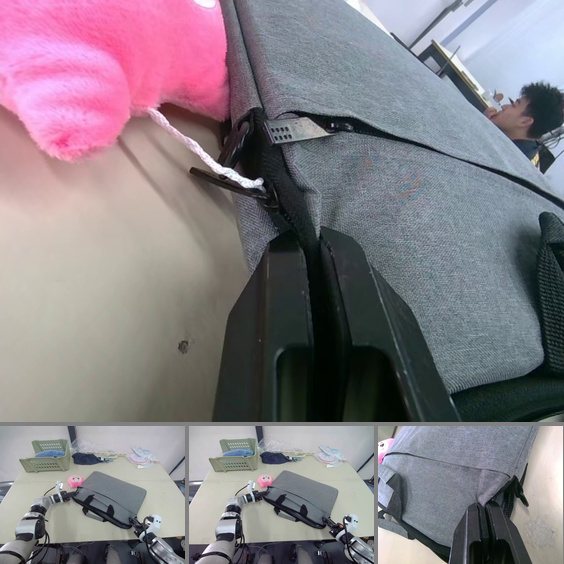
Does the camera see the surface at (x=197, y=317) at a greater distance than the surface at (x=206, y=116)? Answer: no
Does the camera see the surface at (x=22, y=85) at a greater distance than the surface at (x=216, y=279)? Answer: no
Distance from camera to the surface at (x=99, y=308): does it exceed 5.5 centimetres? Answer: yes
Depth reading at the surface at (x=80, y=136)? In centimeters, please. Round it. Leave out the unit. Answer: 8
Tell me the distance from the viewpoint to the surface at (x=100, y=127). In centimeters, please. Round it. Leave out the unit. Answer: 8
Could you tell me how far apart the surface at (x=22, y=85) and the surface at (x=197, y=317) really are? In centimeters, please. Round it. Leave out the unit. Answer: 7
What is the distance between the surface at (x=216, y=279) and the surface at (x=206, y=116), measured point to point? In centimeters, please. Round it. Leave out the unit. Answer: 6
